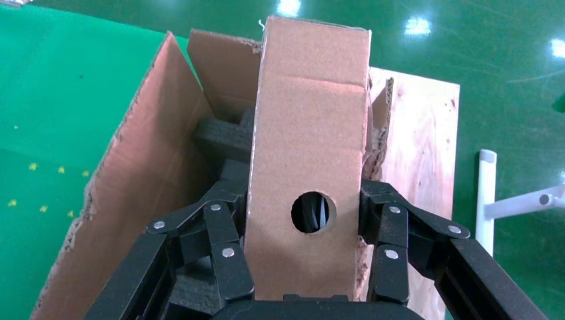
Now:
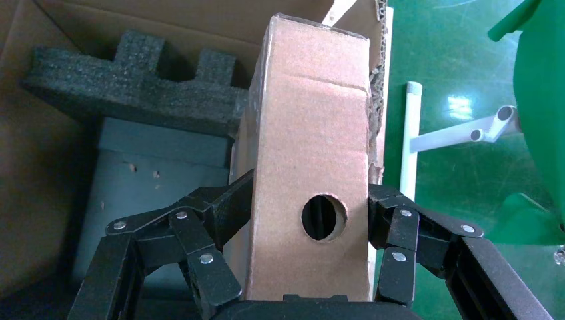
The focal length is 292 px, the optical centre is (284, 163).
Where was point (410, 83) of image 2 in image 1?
[482, 151]
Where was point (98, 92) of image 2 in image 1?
[229, 142]
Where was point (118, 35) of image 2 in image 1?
[243, 111]
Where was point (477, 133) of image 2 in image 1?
[545, 197]
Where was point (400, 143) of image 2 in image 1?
[474, 210]
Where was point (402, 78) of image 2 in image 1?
[475, 146]
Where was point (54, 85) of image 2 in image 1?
[207, 137]
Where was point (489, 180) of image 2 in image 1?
out of view
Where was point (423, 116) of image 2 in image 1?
[500, 184]
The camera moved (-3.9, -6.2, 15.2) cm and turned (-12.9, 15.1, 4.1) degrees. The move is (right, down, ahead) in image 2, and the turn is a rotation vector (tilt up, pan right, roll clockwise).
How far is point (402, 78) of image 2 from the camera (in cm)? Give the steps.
In image 1: (475, 146)
Lens distortion: small
With the camera's turn undone = (475, 146) rotated by (12.9, -15.1, -4.1) degrees = (381, 74)
Parallax in x = 381 - 402 = -21 px
Pixels from centre = 381 - 284 = 97 px
Depth = (focal length · move right - pixels from centre · move ahead) / parallax = (292 · (-3.9) - 97 · 15.2) / (-21) = (-1138.8 - 1474.4) / (-21) = -2613.2 / (-21) = 124.4 cm
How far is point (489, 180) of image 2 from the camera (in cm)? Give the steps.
In image 1: out of view, so can't triangulate
Depth ≈ 133.1 cm
